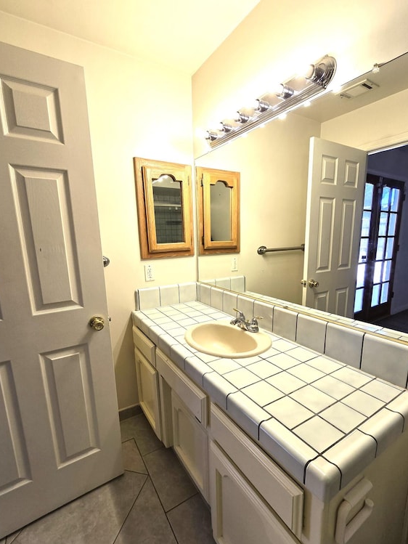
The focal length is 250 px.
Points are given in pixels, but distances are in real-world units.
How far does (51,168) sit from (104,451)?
141 cm

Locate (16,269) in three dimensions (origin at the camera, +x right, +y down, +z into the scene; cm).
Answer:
(-75, -1, 102)

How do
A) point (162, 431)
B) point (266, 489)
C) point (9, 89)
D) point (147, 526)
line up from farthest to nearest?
point (162, 431)
point (147, 526)
point (9, 89)
point (266, 489)

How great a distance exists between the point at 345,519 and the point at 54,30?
7.57 feet

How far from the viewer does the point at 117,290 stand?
169cm

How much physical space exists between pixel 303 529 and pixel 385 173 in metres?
1.12

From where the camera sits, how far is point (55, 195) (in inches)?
41.7

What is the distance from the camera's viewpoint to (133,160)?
1622 mm

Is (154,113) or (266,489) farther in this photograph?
(154,113)

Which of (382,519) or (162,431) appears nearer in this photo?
(382,519)

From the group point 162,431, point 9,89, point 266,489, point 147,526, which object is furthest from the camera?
point 162,431

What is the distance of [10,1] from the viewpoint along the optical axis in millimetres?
1181

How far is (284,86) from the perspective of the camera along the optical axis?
1082 millimetres

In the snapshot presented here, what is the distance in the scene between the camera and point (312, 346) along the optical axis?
1075mm

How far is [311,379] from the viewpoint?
2.83ft

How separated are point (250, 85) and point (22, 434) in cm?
202

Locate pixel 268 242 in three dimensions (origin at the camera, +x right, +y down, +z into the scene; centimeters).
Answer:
(37, -17, 140)

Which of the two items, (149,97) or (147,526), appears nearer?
(147,526)

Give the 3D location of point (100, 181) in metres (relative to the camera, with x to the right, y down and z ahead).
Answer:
(-0.63, -0.55, 1.55)

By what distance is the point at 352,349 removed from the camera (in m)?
0.92

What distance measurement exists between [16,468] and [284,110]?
204cm

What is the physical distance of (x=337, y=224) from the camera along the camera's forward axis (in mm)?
1040

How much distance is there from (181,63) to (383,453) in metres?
2.22
